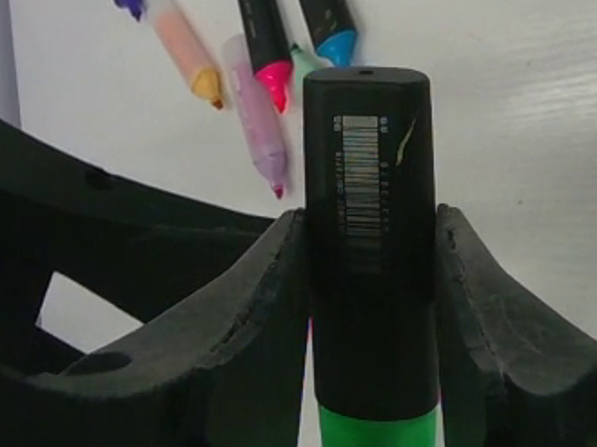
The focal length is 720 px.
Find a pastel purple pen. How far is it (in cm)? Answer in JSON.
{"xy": [254, 106], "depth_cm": 42.6}
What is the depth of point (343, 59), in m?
0.377
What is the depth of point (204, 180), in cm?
48.5
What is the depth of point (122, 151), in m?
0.557
